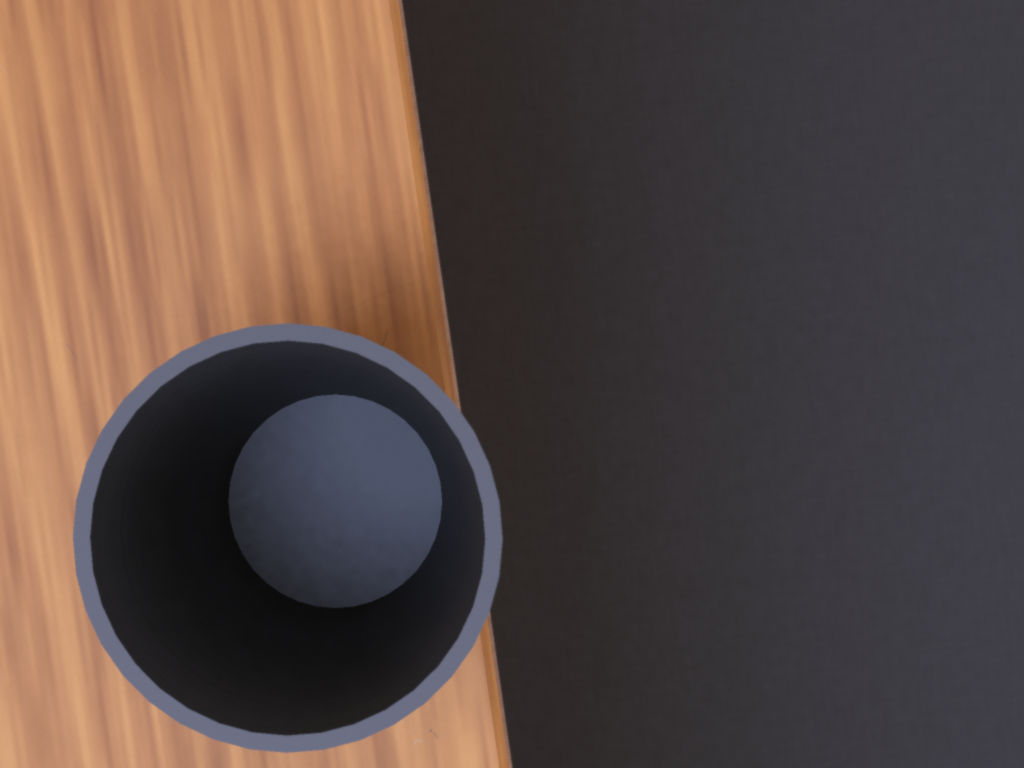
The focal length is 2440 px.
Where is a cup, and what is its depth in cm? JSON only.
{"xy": [287, 538], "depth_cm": 53.0}
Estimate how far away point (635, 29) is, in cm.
123.8
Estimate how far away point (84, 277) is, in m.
0.534
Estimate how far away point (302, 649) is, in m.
0.489
